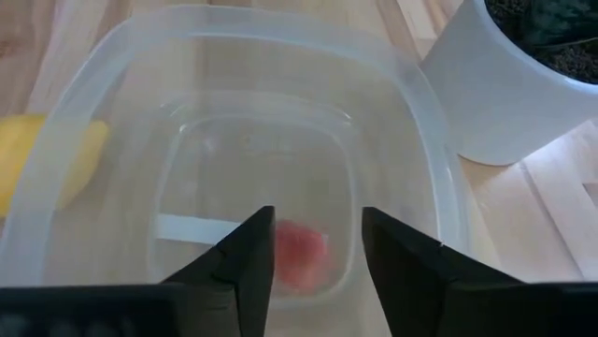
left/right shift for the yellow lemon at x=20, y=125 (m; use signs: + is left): 0.124
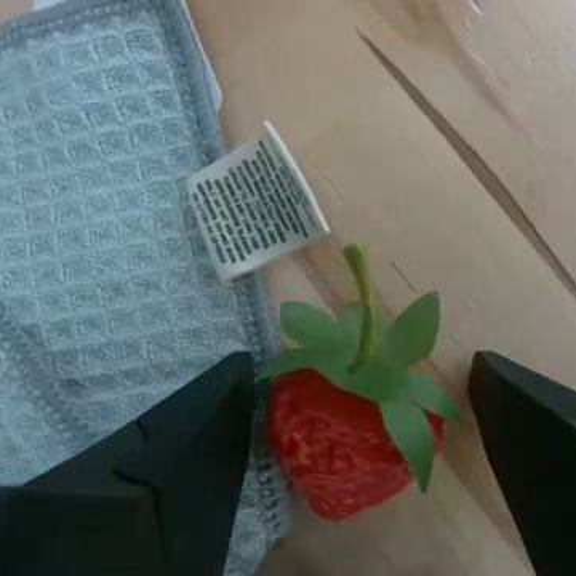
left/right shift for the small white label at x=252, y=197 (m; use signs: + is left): 0.026
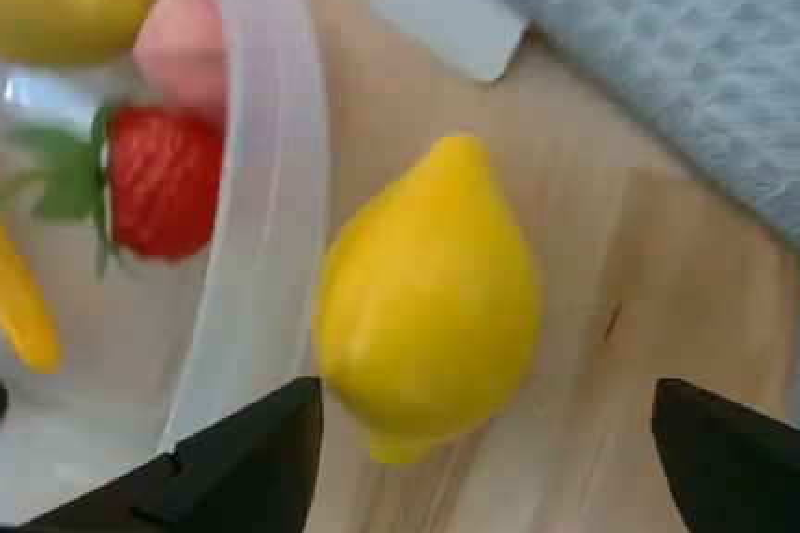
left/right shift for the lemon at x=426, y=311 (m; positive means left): 0.011
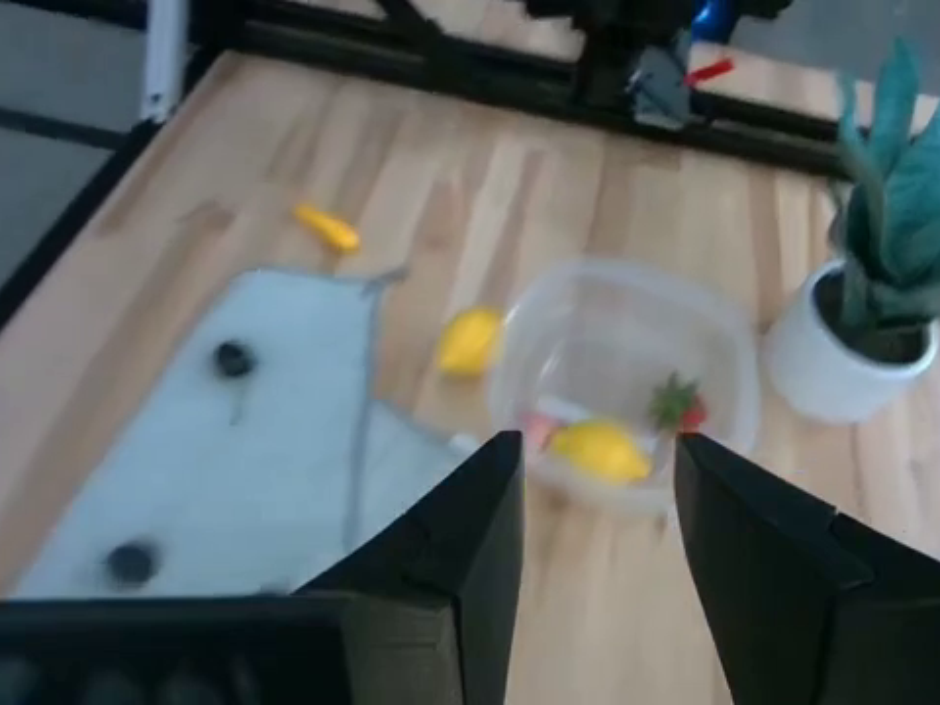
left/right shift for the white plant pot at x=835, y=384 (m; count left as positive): -0.177
